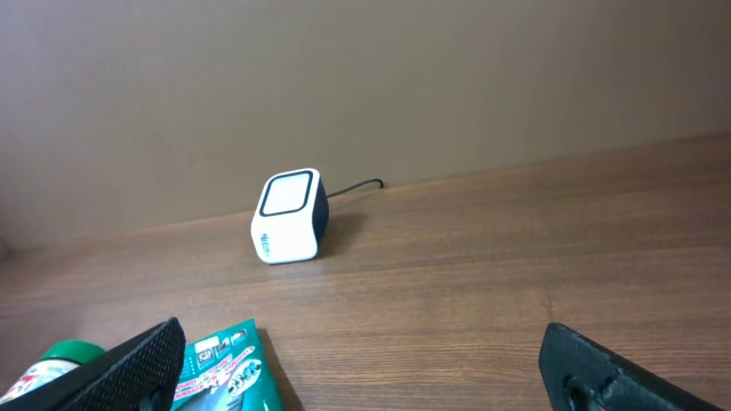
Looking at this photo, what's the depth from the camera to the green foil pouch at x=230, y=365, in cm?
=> ~32.9 centimeters
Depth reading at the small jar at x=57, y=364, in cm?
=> ~32.4 centimeters
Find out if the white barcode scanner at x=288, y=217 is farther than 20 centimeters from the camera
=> yes
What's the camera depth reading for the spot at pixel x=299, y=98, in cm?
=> ~58.8 centimeters
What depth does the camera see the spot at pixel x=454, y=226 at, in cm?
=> ~47.9 centimeters
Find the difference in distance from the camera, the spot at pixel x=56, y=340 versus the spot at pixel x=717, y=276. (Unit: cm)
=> ~16.9 centimeters
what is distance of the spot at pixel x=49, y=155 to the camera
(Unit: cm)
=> ~71.7 centimeters
